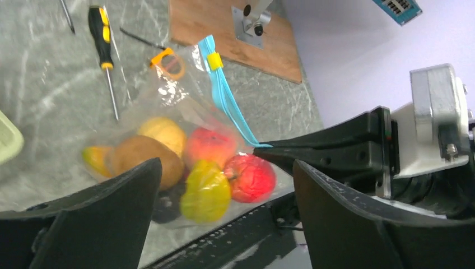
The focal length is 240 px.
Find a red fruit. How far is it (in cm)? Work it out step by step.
Pixel: (248, 171)
Edge pixels: (243, 154), (259, 201)
Apparent span = sqrt((259 - 243)^2 + (201 - 154)^2) = 50 px
True span: about 6.0 cm
Distance = focal length * true span / apparent span = 240 * 6.0 / 50 = 28.8 cm
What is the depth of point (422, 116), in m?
0.152
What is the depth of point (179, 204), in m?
0.304
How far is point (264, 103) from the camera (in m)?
0.626
